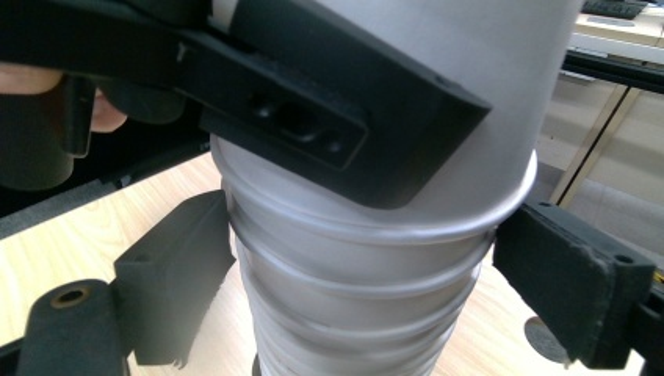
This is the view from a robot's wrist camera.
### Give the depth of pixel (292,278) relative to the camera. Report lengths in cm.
8 cm.

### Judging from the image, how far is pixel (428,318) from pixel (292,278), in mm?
37 mm.

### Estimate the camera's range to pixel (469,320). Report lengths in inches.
14 in.

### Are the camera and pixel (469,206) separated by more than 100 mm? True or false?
False.

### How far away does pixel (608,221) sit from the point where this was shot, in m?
1.44 m.

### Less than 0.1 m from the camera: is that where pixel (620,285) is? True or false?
True.

